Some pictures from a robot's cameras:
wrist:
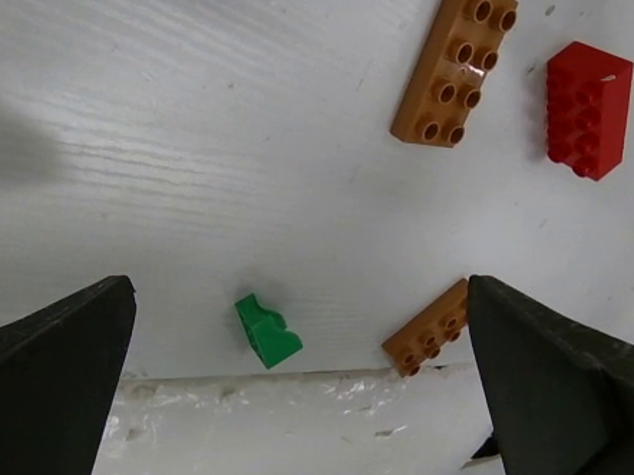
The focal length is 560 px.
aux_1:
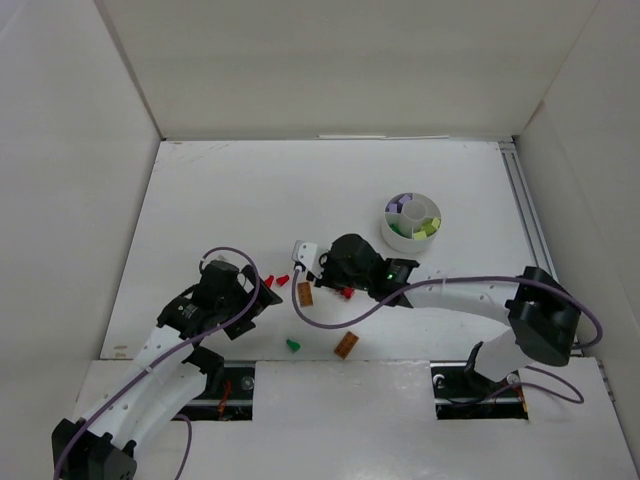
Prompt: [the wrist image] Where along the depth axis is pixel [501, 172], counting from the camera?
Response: 290 mm

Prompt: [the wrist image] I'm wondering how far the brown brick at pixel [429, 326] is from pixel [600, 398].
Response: 245 mm

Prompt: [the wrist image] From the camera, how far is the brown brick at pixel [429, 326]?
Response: 321 mm

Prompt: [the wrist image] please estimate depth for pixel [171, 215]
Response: 194 mm

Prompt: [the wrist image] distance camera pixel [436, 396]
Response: 400 mm

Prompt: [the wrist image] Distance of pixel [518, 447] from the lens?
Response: 113 mm

